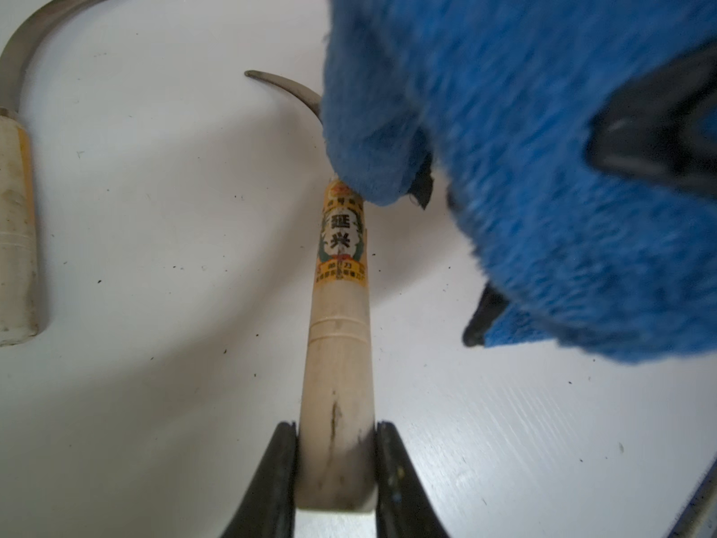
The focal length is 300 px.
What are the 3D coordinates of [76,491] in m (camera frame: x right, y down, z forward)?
(-0.133, 0.098, 0.132)

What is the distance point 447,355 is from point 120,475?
0.627ft

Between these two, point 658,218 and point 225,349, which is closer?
point 658,218

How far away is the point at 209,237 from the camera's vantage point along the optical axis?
187 millimetres

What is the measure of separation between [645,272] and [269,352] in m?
0.16

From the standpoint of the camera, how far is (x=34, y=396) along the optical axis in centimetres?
13.9

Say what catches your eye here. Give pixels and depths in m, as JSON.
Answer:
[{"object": "rag", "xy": [536, 162], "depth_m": 0.064}]

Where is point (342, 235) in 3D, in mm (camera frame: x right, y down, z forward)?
(-7, -12, 119)

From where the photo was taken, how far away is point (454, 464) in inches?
7.25

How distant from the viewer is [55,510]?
0.421ft

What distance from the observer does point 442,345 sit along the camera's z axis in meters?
0.21

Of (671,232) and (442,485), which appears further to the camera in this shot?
(442,485)

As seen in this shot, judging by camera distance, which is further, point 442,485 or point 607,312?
point 442,485

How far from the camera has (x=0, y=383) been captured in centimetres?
13.7

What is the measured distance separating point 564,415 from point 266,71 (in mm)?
329

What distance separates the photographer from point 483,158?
63 millimetres

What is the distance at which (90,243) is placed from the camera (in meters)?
0.17

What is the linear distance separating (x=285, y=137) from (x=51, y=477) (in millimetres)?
228
